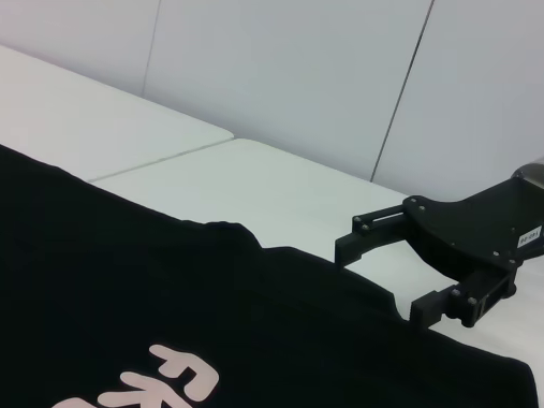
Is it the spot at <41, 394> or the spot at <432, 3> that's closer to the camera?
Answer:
The spot at <41, 394> is nearer.
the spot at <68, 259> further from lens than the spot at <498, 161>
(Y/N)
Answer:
N
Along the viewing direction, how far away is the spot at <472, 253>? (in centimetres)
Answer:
It's roughly 40.9 cm from the lens.
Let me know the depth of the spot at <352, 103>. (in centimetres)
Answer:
86.7 cm.
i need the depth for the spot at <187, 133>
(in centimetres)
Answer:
The depth is 85.2 cm.
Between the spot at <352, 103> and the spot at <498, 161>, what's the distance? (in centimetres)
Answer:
Roughly 19.5 cm.
